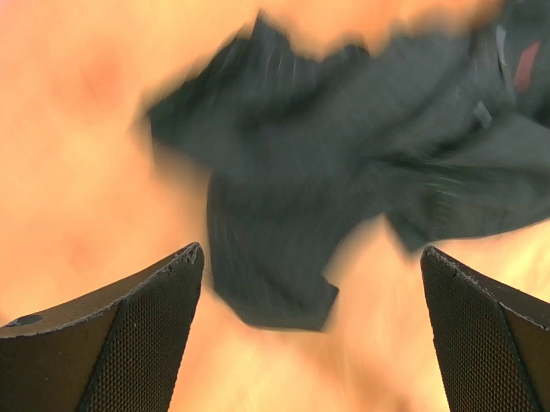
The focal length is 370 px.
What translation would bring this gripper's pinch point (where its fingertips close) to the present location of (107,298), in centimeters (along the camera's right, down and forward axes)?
(-5.6, 0.2, -5.2)

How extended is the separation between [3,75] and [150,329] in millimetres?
397

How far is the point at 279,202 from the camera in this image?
0.366 m

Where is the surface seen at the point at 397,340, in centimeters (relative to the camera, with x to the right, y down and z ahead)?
(12.0, 13.3, 35.3)

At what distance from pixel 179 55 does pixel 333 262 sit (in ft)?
0.840

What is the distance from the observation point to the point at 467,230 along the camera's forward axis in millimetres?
356

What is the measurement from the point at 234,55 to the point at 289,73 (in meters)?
0.057

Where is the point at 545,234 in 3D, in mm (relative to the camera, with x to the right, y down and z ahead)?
(278, 30, 353)

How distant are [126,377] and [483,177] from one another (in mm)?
371

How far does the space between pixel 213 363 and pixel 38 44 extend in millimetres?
355

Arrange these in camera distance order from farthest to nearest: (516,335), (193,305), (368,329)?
(368,329), (193,305), (516,335)

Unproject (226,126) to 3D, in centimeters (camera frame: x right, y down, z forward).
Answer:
(-4.6, -7.8, 37.1)

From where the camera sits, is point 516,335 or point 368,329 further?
point 368,329

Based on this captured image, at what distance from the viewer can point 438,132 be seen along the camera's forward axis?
0.364 m

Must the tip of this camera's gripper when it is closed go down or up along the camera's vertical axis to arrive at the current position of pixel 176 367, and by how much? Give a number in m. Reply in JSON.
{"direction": "down", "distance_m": 0.033}

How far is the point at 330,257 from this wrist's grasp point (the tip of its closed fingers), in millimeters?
219

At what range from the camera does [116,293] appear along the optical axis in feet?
0.323

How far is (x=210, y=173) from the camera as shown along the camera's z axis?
0.372 m

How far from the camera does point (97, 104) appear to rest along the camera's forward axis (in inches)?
15.04

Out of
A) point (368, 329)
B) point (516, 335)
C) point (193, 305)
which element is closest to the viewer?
point (516, 335)

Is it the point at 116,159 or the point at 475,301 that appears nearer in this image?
the point at 475,301

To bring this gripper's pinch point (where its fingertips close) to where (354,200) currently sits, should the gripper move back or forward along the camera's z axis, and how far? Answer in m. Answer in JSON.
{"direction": "forward", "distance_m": 0.215}

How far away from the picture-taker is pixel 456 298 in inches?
4.20

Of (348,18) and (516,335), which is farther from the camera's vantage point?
(348,18)

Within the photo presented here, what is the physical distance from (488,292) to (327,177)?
278 mm

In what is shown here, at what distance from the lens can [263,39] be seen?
14.78 inches

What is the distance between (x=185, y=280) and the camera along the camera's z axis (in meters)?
0.131
